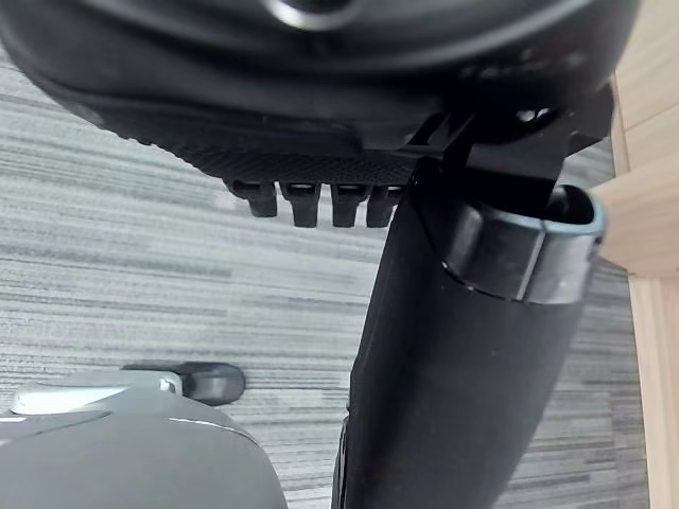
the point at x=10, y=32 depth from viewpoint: 34 millimeters
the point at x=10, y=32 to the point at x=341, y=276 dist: 618 millimeters
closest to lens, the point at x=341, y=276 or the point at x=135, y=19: the point at x=135, y=19
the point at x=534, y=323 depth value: 46 millimeters
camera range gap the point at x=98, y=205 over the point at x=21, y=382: 75 millimeters
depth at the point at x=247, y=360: 574 millimeters
